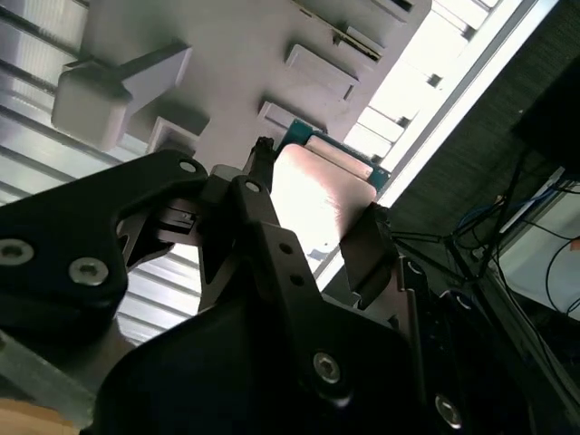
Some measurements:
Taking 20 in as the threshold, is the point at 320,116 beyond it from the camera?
No.
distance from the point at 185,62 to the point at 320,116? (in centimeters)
About 11.4 cm.
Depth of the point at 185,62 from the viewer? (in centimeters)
About 27.7 cm.
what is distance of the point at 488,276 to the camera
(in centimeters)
About 109.5 cm.
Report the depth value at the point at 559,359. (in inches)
About 64.1 in.
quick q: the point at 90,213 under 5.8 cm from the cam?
No.
